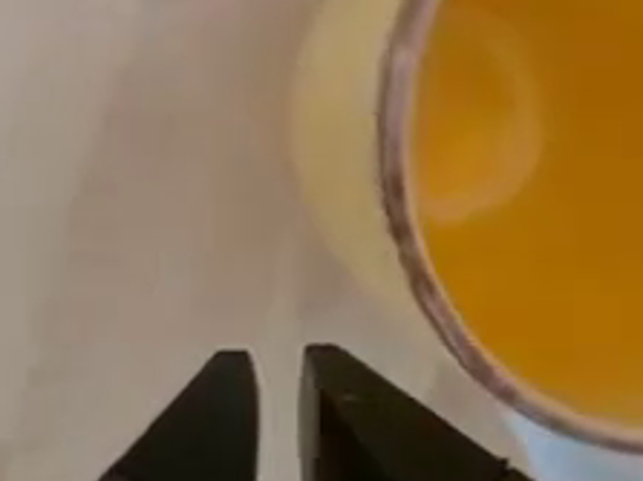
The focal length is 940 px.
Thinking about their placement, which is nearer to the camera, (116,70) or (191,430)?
(191,430)

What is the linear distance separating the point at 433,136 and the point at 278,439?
0.08 m

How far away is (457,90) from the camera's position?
22.0cm

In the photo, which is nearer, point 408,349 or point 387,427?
point 387,427

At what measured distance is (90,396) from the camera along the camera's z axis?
0.21 m

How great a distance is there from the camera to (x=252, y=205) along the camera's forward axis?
0.22m

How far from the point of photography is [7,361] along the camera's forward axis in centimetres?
20.6

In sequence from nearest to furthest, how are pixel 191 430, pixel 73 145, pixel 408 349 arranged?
pixel 191 430 → pixel 73 145 → pixel 408 349

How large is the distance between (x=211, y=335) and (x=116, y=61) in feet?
0.22

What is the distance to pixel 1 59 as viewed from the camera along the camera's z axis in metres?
0.20

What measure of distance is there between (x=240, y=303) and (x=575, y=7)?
0.10 metres

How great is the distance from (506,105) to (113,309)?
0.333 feet

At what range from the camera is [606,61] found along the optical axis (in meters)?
0.21

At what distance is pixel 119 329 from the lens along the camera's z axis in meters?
0.21

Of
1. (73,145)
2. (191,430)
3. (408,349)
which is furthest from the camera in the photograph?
(408,349)

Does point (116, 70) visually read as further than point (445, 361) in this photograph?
No

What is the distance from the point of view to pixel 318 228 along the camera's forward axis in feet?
0.73

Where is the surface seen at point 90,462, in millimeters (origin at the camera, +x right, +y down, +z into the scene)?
(-54, 52, 214)

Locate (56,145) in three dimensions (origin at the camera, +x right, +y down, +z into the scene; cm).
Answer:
(-5.9, -2.1, 20.2)

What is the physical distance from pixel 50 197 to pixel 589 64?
4.78 inches

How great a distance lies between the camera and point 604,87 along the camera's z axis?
0.693 feet

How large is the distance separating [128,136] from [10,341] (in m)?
0.05

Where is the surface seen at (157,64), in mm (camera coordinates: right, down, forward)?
(-37, -39, 206)
